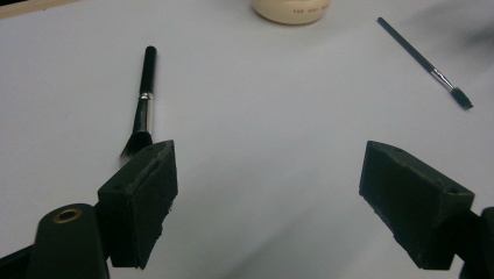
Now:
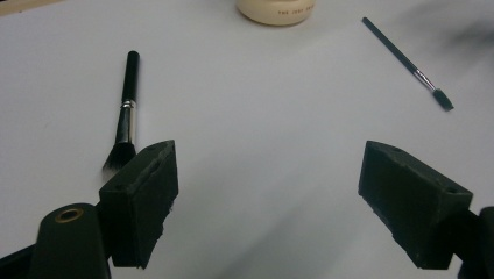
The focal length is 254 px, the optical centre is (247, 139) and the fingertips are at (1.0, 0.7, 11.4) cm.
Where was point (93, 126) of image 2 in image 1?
[111, 116]
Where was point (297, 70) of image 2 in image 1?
[312, 68]
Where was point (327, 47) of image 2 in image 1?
[343, 45]
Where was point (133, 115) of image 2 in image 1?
[150, 106]
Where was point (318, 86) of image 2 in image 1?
[333, 84]
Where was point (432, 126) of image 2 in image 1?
[450, 124]
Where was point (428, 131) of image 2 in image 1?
[445, 130]
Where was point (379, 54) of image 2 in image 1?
[395, 53]
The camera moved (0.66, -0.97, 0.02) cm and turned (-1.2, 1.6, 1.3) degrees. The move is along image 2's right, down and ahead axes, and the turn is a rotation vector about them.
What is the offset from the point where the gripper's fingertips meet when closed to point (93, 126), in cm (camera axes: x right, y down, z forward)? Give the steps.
In image 1: (111, 116)
Lens distortion: small, but the point shifts too little to triangulate reliably
Estimated depth ≈ 20.7 cm
Right of the camera = (x - centre x) × depth / focal length = (93 - 247) × 20.7 / 254 = -12.6 cm
Down from the camera = (y - centre y) × depth / focal length = (126 - 139) × 20.7 / 254 = -1.1 cm
From the fingertips = (right, down, depth) - fingertips = (-12.6, -1.1, 20.7) - (1.0, 0.7, 11.4) = (-13.6, -1.8, 9.3) cm
Between the fingers? no
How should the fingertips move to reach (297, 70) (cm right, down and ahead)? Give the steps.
In image 1: (312, 68)
Lens distortion: small
With the camera's turn undone = (312, 68) rotated by (1.2, -1.6, -1.3) degrees = (303, 61)
Parallax in y = 61 - 70 = -9 px, too small to triangulate
Estimated depth ≈ 26.4 cm
Right of the camera ≈ 5.3 cm
Down from the camera ≈ -7.3 cm
From the fingertips = (right, down, depth) - fingertips = (5.3, -7.3, 26.4) - (1.0, 0.7, 11.4) = (4.3, -8.0, 15.0) cm
Between the fingers? no
